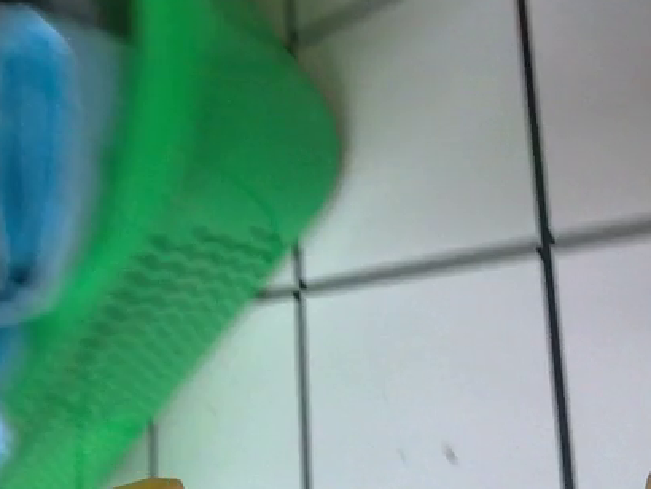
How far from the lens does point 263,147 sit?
186mm

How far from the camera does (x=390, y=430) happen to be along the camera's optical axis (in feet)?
0.66

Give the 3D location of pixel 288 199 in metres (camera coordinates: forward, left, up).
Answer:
(0.211, 0.012, 0.015)

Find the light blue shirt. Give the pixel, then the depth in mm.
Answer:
[10,96], 141 mm

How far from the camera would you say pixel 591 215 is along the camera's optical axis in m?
0.16

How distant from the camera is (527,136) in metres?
0.18

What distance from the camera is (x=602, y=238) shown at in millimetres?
161

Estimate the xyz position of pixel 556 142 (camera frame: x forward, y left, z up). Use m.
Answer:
(0.174, -0.066, 0.029)

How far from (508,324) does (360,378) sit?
0.06 meters

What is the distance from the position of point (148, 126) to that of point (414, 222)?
3.76 inches

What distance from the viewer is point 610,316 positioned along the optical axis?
0.16 meters

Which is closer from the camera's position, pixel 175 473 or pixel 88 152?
pixel 88 152

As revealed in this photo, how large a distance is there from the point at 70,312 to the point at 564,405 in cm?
12.7

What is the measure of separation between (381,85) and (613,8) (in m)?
0.08

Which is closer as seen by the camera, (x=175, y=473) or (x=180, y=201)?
(x=180, y=201)

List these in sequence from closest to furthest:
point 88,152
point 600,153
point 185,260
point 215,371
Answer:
point 88,152 < point 600,153 < point 185,260 < point 215,371

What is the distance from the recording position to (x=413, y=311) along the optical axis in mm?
202

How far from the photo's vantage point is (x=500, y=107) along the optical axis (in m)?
0.19
